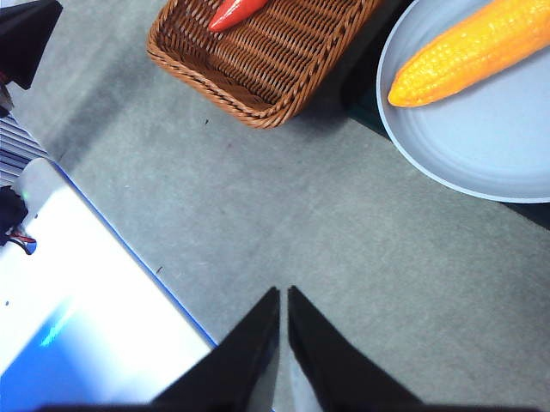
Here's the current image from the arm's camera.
Q1. Give me the range from the camera to the carrot located at <236, 13>.
A1. 406 mm

Q2. What's farther from the viewpoint: the brown wicker basket located at <267, 64> or the orange-yellow corn located at <473, 53>?
A2. The brown wicker basket

Q3. Next: the surface at <298, 299> or the blue plate located at <481, 146>, which is closer to the camera?
A3. The surface at <298, 299>

Q4. Is the surface at <26, 285> or is the surface at <192, 292> the farther one from the camera?
A4. The surface at <26, 285>

Q5. Estimate depth: the surface at <287, 224>.
A5. 339 mm

Q6. Range to the surface at <234, 390>?
A6. 68 mm

